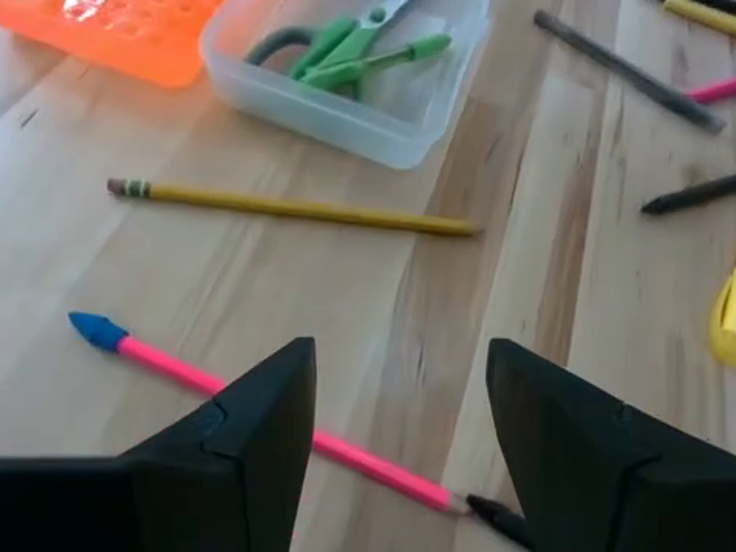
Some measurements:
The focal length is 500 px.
How far past the fingertips, in the pointing direction, is the blue cap at (99, 331)? about 8.6 centimeters
The gripper needs to line up with the blue cap at (99, 331); what side-to-side move does that take? left: 11.8 centimeters
